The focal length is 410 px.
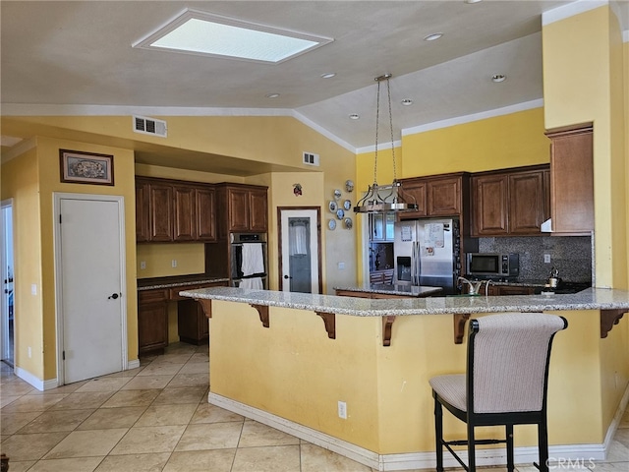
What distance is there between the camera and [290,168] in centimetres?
629

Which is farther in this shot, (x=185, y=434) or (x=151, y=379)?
(x=151, y=379)

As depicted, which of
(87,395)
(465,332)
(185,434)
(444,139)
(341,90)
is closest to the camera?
(465,332)

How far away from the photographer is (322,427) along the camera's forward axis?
294cm

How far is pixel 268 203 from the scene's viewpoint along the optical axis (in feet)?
21.5

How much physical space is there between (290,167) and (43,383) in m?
4.04

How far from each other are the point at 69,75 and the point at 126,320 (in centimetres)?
278

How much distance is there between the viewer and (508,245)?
18.6 feet

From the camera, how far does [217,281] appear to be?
5.96m

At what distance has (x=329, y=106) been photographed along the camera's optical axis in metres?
5.82

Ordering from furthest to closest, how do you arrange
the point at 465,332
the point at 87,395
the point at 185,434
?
the point at 87,395
the point at 185,434
the point at 465,332

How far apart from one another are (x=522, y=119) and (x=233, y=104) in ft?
12.2

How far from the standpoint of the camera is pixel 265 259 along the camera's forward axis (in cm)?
652

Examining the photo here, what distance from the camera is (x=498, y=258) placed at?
18.0ft

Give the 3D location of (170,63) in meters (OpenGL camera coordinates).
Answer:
(-1.21, 1.45, -3.47)

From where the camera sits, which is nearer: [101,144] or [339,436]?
[339,436]

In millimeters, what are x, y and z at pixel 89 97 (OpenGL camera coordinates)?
(-2165, 1331, -3982)

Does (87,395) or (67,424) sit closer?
(67,424)

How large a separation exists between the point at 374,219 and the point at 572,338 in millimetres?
5383

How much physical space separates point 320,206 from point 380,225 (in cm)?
185

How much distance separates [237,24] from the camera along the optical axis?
294 cm

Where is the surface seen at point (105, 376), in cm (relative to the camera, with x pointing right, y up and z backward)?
(-237, -159, -468)

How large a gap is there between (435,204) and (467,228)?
0.55m
